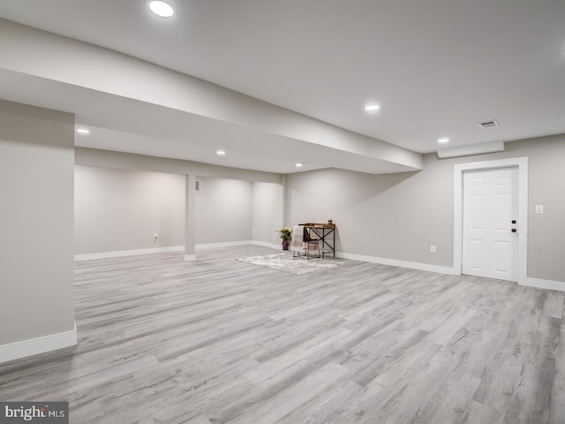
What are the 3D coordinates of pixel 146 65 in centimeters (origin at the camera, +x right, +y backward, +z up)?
(-113, -226, 121)

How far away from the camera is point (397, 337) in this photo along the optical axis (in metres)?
2.63

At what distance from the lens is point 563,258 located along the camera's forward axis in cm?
415

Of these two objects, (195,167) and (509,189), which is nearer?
(509,189)

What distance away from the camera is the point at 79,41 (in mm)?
1978

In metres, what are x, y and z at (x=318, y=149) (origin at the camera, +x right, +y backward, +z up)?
(0.52, -3.96, 0.90)

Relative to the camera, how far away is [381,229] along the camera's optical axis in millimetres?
6363

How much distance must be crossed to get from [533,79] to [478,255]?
11.6ft

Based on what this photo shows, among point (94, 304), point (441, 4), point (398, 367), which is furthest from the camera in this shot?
point (94, 304)

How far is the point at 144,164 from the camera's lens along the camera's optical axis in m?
6.02

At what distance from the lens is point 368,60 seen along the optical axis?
221cm

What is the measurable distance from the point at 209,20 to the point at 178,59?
0.60 meters

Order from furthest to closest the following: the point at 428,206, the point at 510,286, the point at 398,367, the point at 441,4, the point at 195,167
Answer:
the point at 195,167, the point at 428,206, the point at 510,286, the point at 398,367, the point at 441,4

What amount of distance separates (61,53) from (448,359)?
3.76 meters

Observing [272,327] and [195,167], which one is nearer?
[272,327]

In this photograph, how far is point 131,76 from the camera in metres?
2.19

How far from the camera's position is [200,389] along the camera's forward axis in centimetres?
185

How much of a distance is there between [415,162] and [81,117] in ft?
17.7

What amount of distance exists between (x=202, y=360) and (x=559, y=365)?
113 inches

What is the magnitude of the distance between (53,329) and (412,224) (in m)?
5.96

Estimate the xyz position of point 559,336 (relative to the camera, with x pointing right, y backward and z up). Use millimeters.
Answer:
(2715, -2678, -1217)

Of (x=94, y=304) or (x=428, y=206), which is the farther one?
(x=428, y=206)

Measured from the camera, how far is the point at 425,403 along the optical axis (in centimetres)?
175
